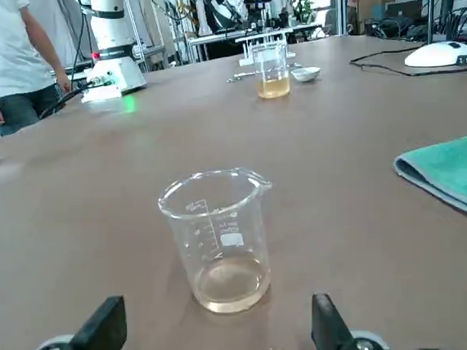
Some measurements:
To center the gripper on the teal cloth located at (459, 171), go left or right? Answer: Right
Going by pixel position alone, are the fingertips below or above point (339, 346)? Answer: Above
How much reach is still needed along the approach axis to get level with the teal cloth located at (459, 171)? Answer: 11.9 cm
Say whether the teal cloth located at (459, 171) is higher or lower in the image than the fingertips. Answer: Higher
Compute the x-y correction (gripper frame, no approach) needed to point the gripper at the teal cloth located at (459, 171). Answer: 19.5 cm to the right; 5.3 cm up
